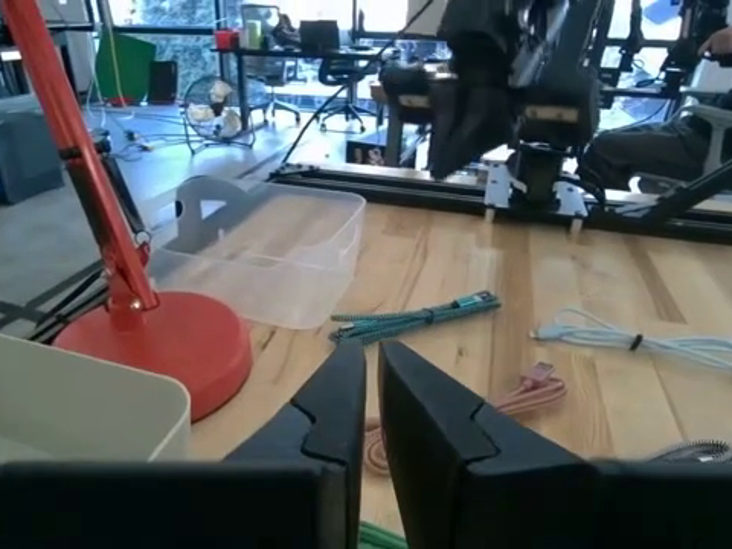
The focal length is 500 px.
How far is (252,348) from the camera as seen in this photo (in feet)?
1.30

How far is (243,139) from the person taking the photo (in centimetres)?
416.8

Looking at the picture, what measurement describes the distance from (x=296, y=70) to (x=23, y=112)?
199.6 centimetres

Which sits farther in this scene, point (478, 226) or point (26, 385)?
point (478, 226)

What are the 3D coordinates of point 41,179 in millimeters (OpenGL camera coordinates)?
(-2238, 659, -3229)

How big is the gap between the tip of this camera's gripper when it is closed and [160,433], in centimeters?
19.3

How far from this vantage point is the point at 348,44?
3659 mm

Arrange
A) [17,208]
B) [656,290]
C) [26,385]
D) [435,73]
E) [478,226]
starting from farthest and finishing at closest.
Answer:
[17,208]
[478,226]
[656,290]
[435,73]
[26,385]

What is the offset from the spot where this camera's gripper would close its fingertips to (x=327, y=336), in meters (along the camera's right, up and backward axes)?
(-0.035, -0.032, -0.307)

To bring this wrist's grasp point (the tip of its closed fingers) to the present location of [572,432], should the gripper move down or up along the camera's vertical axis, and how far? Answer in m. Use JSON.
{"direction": "down", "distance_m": 0.084}

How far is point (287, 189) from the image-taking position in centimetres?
68.7

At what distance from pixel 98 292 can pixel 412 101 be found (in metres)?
0.33

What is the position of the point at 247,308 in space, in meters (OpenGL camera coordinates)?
(-0.107, -0.031, -0.438)

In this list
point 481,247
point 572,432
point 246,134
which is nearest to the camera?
point 572,432

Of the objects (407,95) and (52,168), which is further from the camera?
(52,168)

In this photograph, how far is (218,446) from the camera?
30.4cm

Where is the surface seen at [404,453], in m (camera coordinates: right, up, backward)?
(0.006, -0.030, -0.084)

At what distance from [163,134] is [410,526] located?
4745 mm

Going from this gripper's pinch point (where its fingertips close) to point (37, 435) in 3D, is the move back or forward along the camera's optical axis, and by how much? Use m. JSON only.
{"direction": "forward", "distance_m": 0.174}

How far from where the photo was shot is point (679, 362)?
410 mm

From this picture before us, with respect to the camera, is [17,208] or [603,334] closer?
[603,334]

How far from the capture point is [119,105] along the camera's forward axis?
4.55 metres

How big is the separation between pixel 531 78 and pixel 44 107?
0.35 m

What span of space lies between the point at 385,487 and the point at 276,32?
12.849ft

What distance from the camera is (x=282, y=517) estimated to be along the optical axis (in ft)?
0.12

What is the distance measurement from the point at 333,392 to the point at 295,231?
21.58 inches

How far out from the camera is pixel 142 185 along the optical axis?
3.38 meters
